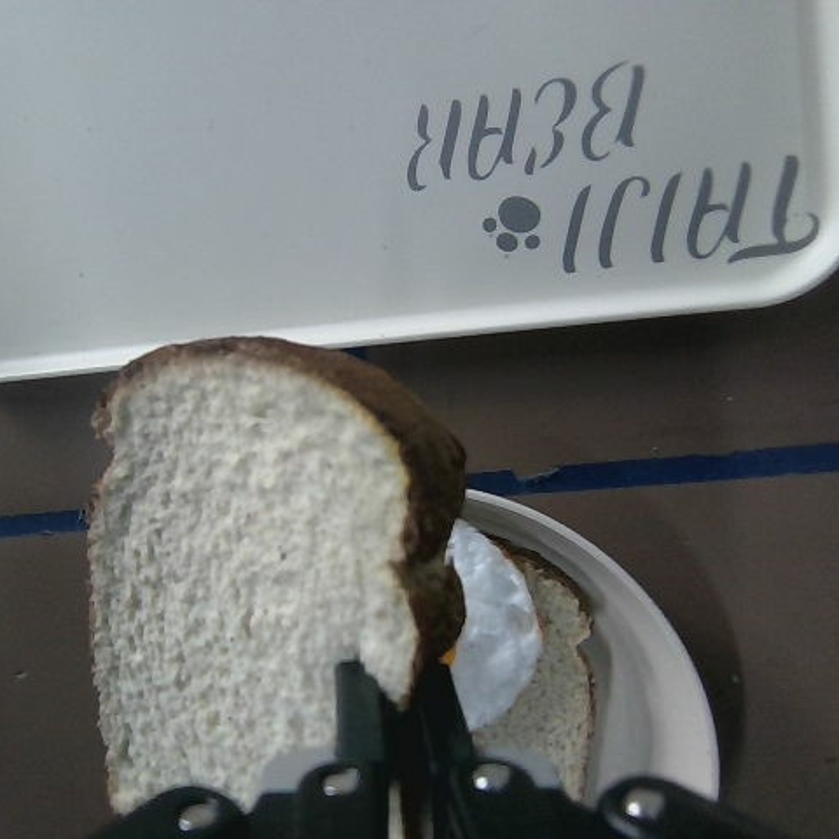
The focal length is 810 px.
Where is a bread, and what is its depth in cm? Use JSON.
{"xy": [280, 493], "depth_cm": 15.9}
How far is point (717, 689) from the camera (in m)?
0.29
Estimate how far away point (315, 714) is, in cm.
16.4
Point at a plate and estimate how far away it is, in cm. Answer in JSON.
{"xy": [652, 726], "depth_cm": 28.8}
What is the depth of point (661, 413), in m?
0.28
